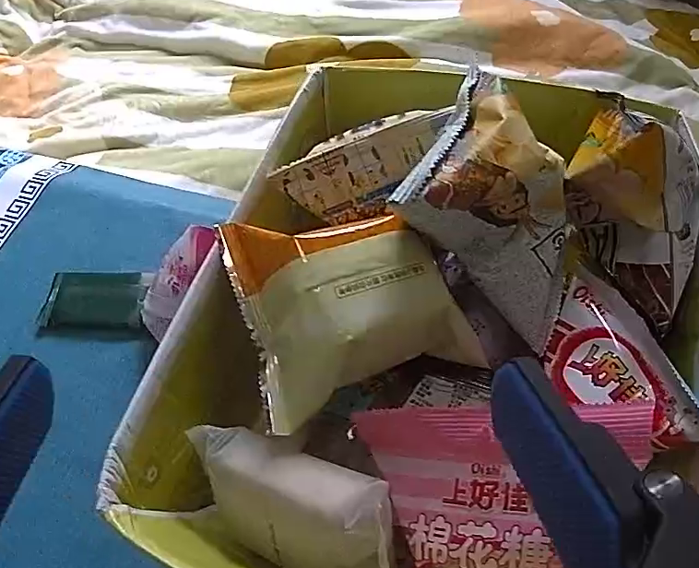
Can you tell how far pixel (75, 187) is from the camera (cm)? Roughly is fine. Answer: 45
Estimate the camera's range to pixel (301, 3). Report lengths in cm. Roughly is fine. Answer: 90
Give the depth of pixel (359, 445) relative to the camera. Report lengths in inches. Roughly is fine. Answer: 9
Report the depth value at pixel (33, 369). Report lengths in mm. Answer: 98
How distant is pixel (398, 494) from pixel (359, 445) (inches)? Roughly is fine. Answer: 1
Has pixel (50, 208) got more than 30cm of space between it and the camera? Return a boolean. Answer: true
